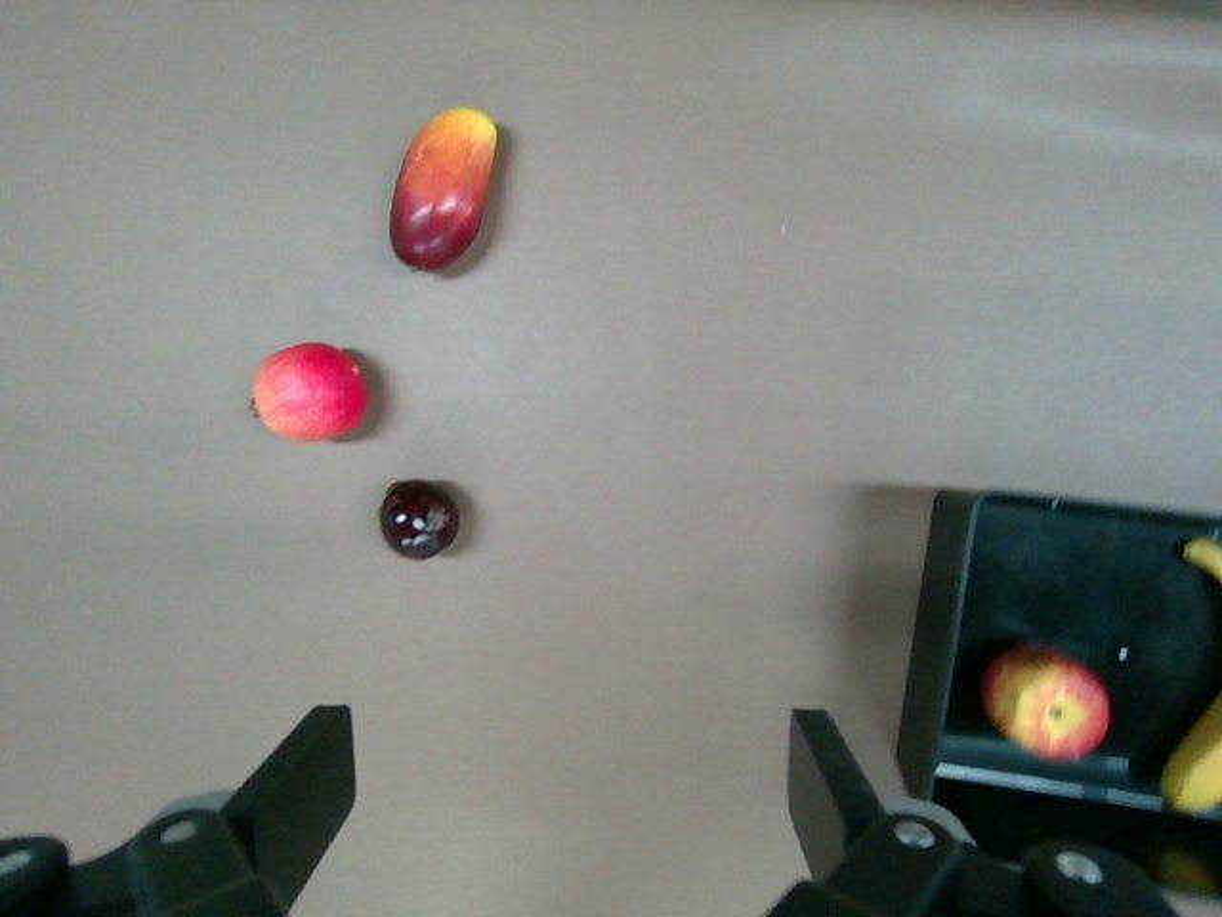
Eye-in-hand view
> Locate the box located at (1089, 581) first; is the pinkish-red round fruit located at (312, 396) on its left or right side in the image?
left
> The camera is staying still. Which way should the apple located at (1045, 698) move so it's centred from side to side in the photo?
left
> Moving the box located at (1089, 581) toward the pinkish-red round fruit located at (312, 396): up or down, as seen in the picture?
up
